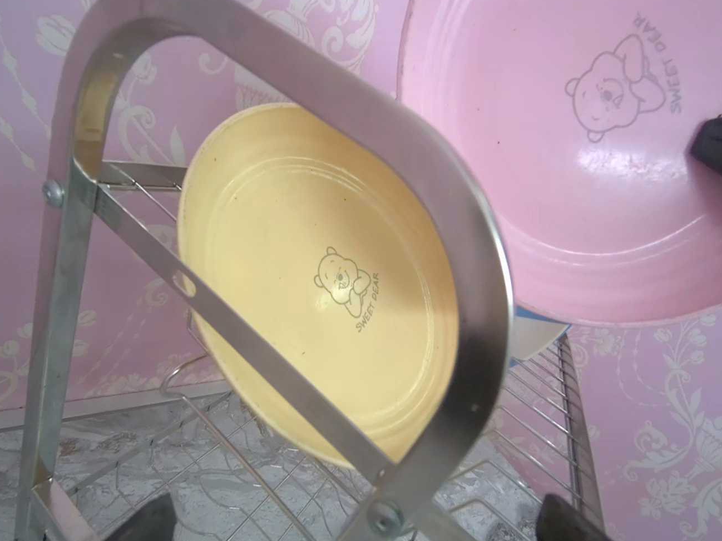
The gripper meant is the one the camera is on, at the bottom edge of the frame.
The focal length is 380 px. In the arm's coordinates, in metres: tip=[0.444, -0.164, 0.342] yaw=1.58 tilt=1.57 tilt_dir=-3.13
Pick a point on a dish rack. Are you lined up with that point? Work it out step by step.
Dish rack: at (484, 298)
Where the gripper would land if lowered straight down: below the picture
Offset right in the picture ≈ 0.001 m
Offset up in the picture ≈ 0.011 m
Picture right, in the arm's axes = (cos(yaw), sin(yaw)) = (cos(1.58), sin(1.58)) = (-0.009, 1.000)
Picture up, in the arm's axes = (-sin(yaw), cos(yaw)) = (-1.000, -0.009)
Move = offset right · picture right + offset up · picture up = 0.001 · (-0.009, 1.000) + 0.011 · (-1.000, -0.009) = (-0.011, 0.001) m
New position = tip + move = (0.444, -0.164) + (-0.011, 0.001) = (0.433, -0.163) m
Distance to move = √((-0.011)² + 0.001²) = 0.011 m
Lined up (within 0.02 m)? 0.011 < 0.02, so yes
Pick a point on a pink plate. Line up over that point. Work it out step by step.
Pink plate: at (634, 165)
Where the gripper would land if lowered straight down: below the picture
Offset right in the picture ≈ 0.101 m
Offset up in the picture ≈ 0.138 m
Picture right, in the arm's axes = (cos(yaw), sin(yaw)) = (cos(1.58), sin(1.58)) = (-0.009, 1.000)
Picture up, in the arm's axes = (-sin(yaw), cos(yaw)) = (-1.000, -0.009)
Move = offset right · picture right + offset up · picture up = 0.101 · (-0.009, 1.000) + 0.138 · (-1.000, -0.009) = (-0.139, 0.100) m
New position = tip + move = (0.444, -0.164) + (-0.139, 0.100) = (0.305, -0.064) m
Distance to move = √((-0.139)² + 0.100²) = 0.171 m
Already lined up (within 0.02 m)? 0.171 ≥ 0.02, so no
